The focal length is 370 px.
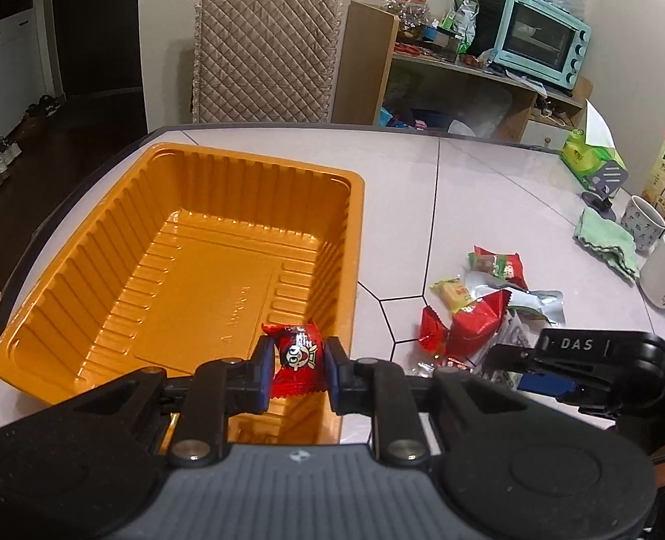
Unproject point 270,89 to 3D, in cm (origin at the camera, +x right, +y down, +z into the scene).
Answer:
(-18.1, -55.6, 102.2)

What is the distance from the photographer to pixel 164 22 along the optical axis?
3.125 feet

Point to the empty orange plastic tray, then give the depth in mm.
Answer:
(78, 269), 224 mm

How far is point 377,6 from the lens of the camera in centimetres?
105.0

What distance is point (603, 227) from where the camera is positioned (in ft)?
1.527

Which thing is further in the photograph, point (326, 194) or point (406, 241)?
point (406, 241)

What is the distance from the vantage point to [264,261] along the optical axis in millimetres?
333

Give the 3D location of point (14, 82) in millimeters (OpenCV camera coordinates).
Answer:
(-2114, -1256, 1512)

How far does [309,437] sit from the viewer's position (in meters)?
0.179

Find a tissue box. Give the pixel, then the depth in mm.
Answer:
(592, 156), 584 mm

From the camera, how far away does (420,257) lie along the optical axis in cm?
37.9

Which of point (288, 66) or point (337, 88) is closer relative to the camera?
point (288, 66)

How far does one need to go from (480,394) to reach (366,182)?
0.404 m

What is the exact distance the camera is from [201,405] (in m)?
0.075

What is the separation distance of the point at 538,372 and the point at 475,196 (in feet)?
1.120

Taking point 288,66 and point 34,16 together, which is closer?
point 288,66

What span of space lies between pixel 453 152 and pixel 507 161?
124 millimetres

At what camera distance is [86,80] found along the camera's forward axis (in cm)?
215.0

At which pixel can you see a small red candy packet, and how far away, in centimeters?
(297, 356), 14.1 centimeters

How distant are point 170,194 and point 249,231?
0.092 meters
